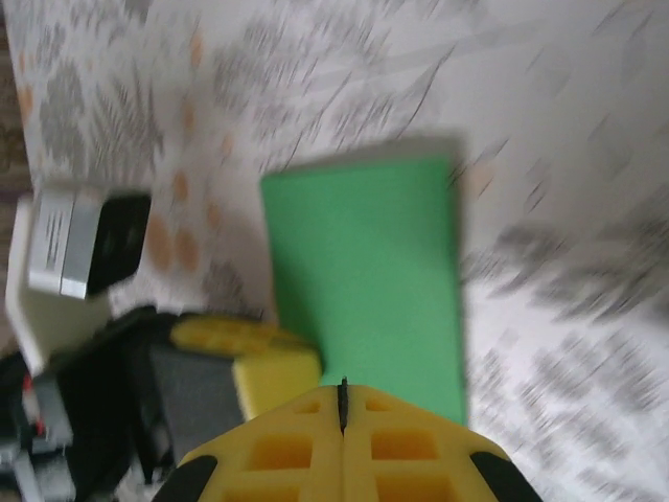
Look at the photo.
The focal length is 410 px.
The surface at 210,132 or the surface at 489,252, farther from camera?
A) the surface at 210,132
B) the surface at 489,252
A) the surface at 210,132
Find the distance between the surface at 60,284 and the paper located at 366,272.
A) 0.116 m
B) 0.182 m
A) 0.116 m
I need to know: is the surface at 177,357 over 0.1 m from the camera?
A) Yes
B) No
A) Yes
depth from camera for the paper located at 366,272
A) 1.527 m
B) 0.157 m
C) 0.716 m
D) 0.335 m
B) 0.157 m
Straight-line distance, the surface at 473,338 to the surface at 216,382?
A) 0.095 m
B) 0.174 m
A) 0.095 m
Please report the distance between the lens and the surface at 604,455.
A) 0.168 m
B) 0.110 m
B) 0.110 m
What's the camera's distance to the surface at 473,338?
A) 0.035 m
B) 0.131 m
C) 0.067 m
B) 0.131 m
